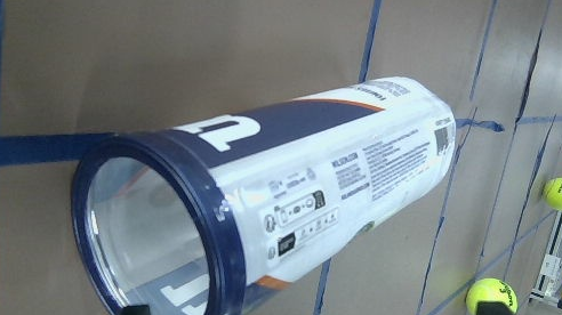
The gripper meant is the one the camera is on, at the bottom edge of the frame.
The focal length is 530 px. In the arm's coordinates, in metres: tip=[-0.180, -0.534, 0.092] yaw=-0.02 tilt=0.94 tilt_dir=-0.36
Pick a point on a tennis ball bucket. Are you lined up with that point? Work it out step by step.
Tennis ball bucket: at (200, 217)
Spot straight below the gripper: (257, 280)
Offset right in the picture ≈ -0.013 m
Offset up in the picture ≈ 0.027 m
Picture right, in the arm's axes = (cos(yaw), sin(yaw)) = (cos(-0.02), sin(-0.02)) = (1.000, -0.020)
Picture up, in the arm's axes = (-sin(yaw), cos(yaw)) = (0.020, 1.000)
Move = offset right × picture right + offset up × picture up = -0.013 × (1.000, -0.020) + 0.027 × (0.020, 1.000) = (-0.012, 0.027) m
Goal = tip + move = (-0.180, -0.534) + (-0.012, 0.027) = (-0.192, -0.507) m
Distance to move = √((-0.012)² + 0.027²) = 0.030 m
Lined up (within 0.02 m)? 0.030 ≥ 0.02, so no
